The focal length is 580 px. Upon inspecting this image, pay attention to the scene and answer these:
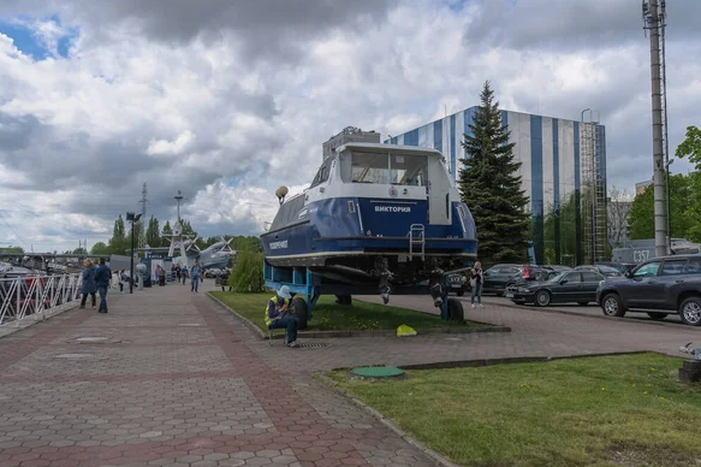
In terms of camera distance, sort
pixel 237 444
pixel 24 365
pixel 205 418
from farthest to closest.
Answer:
pixel 24 365, pixel 205 418, pixel 237 444

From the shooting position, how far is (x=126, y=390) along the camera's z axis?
23.3 feet

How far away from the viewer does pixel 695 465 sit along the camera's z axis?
14.0 feet

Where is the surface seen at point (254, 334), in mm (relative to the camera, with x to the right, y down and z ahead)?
(-2148, 2242, 13045)

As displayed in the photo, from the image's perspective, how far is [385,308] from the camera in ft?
62.0

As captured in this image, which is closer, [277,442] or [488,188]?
[277,442]

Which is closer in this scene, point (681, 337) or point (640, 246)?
point (681, 337)

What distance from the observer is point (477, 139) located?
39446 mm

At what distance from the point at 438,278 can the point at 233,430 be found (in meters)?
7.81

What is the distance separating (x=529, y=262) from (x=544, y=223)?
15.5m

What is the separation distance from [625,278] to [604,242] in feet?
140

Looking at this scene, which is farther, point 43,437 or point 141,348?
point 141,348

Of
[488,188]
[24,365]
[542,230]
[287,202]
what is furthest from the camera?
[542,230]

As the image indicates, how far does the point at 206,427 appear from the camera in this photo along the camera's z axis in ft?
17.7

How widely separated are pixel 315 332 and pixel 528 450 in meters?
7.83

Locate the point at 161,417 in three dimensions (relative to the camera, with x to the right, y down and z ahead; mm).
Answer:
(-1878, 1824, 5811)

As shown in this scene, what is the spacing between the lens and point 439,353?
9.86 meters

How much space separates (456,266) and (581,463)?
8.75 m

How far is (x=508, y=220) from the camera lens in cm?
3804

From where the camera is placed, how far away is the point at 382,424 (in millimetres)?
5520

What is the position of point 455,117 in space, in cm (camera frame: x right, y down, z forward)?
(952, -1056, 5320)

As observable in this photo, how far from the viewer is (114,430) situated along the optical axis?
5349mm

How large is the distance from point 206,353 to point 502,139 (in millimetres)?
32502
